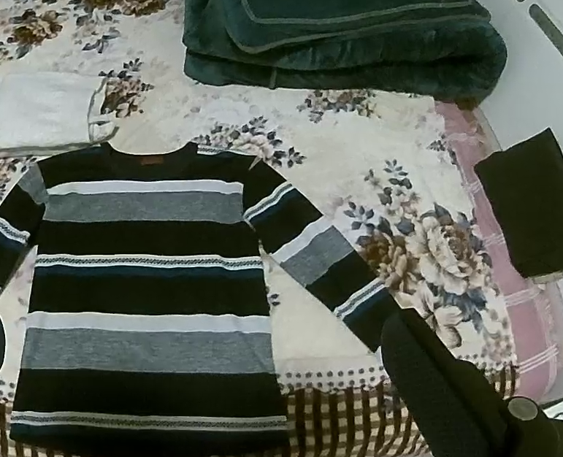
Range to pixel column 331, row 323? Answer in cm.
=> 76.3 centimetres
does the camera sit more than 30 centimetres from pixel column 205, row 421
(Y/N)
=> Y
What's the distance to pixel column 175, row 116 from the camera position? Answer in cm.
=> 94.5 centimetres
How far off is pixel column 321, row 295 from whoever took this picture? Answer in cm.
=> 78.4 centimetres
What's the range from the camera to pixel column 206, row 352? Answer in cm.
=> 69.1 centimetres
